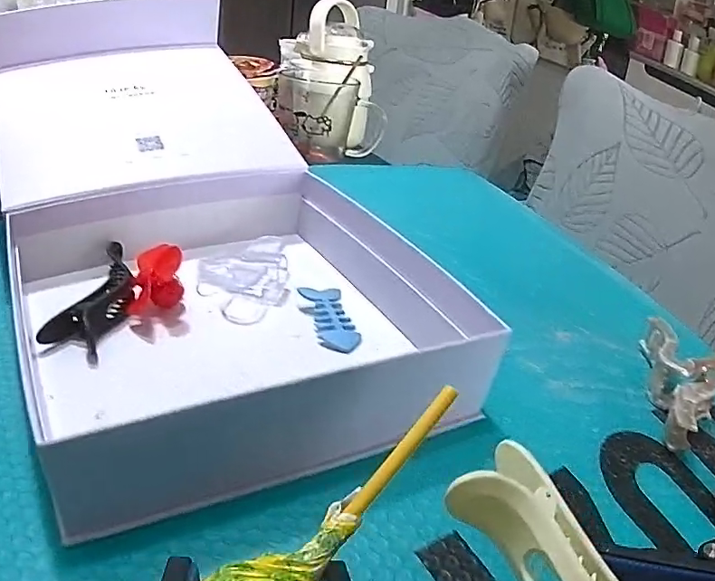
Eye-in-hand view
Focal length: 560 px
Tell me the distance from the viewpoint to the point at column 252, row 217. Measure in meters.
Roughly 0.411 metres

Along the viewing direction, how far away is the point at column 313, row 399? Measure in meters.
Roughly 0.216 metres

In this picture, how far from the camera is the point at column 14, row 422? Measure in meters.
Roughly 0.229 metres

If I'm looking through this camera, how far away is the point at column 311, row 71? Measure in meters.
Roughly 0.619 metres

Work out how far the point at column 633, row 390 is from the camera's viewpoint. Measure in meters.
Roughly 0.354 metres

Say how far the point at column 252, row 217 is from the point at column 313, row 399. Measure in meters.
Roughly 0.227 metres

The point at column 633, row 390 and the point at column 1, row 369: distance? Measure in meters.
Roughly 0.402 metres

